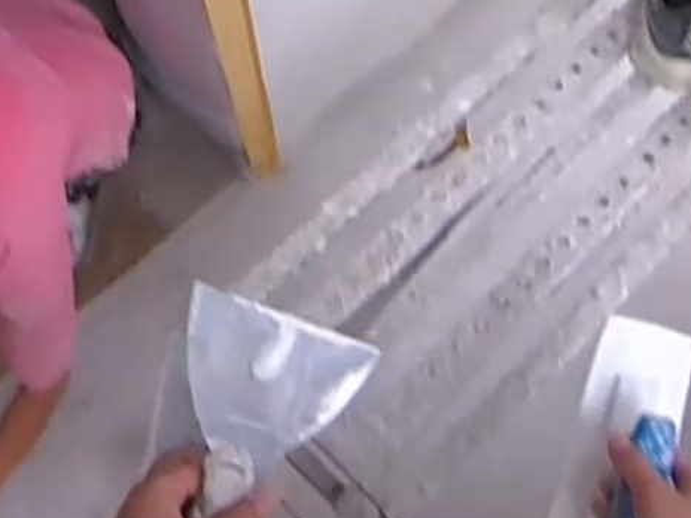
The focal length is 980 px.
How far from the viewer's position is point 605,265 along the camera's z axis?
1.006 meters

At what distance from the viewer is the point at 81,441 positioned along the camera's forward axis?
1.620 metres

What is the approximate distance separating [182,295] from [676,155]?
3.053ft

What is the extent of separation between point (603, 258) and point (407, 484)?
0.309 metres

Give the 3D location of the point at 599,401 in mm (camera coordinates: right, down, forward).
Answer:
(196, 109, 752)

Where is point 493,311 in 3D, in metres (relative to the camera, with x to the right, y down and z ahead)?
(0.151, 0.053, 0.992)

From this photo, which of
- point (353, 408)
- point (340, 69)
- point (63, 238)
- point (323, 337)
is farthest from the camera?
point (340, 69)

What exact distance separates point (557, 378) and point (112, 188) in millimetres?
998

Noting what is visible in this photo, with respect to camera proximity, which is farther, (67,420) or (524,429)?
(67,420)

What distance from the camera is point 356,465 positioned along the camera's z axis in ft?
3.091

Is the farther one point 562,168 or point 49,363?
point 49,363

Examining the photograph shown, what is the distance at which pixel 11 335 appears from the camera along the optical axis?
4.475ft

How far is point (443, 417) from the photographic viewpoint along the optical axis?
95.8 centimetres

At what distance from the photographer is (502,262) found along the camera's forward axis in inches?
39.79

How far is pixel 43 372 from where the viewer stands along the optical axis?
144.4 centimetres

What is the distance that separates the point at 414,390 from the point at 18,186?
0.588 metres

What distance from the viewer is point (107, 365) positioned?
1.664 meters

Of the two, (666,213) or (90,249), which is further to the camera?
(90,249)

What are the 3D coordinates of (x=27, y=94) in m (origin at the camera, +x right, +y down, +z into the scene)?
(-0.396, -0.207, 1.237)

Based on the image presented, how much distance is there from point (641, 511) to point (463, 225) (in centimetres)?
43.7

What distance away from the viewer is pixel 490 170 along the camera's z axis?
41.05 inches

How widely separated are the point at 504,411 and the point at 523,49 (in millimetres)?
410

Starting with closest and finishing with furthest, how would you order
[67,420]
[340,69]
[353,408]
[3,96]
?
1. [353,408]
2. [3,96]
3. [67,420]
4. [340,69]
